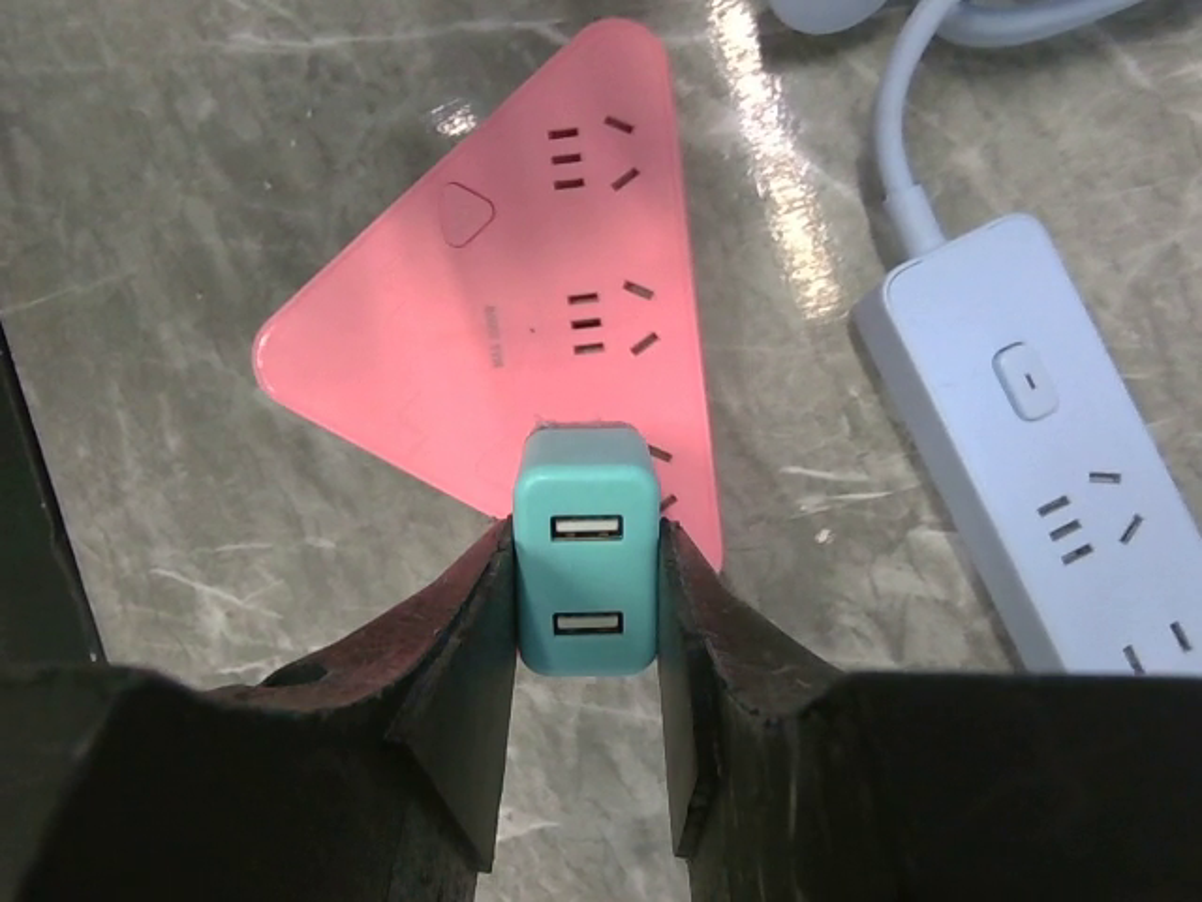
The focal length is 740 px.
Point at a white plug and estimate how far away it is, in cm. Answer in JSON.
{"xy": [1003, 384], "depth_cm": 17.4}
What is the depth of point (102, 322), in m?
0.256
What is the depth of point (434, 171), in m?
0.188
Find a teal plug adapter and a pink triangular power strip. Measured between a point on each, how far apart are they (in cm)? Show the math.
Teal plug adapter: pixel (586, 497), depth ≈ 12.9 cm
Pink triangular power strip: pixel (515, 299), depth ≈ 18.9 cm
Gap in the image plane ≈ 5.1 cm
Depth gap = 18.9 - 12.9 = 6.0 cm
Straight-line distance = √(gap in the image plane² + depth gap²) = √(5.1² + 6.0²) = 7.9 cm
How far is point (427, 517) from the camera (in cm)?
23.8
